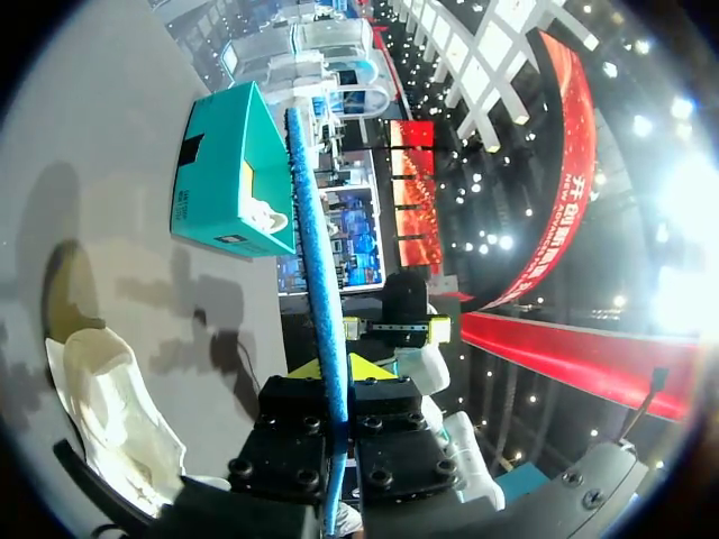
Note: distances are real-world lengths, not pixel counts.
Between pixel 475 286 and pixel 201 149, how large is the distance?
645.2 centimetres

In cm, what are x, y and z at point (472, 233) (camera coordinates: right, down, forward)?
(322.3, -91.6, 568.3)

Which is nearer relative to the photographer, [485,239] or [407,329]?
[407,329]

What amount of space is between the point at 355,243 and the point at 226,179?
253.35 inches

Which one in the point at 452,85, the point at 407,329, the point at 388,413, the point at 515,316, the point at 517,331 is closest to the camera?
the point at 388,413

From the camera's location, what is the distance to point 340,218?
21.908ft

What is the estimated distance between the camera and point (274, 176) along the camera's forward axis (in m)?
0.68

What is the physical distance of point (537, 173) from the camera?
347.8 centimetres

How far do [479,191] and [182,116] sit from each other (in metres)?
6.42

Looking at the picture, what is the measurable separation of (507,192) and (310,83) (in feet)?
16.76

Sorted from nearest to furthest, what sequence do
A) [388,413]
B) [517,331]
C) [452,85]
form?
[388,413] → [517,331] → [452,85]

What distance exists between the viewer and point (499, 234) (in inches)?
188.54

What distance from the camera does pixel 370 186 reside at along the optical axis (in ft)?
21.59

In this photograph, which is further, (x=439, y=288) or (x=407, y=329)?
(x=439, y=288)

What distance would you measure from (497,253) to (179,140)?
5.92 metres

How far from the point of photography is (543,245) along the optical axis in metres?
3.18

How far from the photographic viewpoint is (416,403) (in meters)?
0.07

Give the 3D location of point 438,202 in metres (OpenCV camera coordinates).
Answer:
(2.599, -1.921, 6.527)

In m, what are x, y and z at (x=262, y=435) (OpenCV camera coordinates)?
(-0.030, 0.056, 0.061)

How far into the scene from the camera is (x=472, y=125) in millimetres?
4783

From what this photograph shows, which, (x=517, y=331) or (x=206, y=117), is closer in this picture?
(x=206, y=117)

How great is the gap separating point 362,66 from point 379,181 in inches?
141.23

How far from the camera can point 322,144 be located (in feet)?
19.23
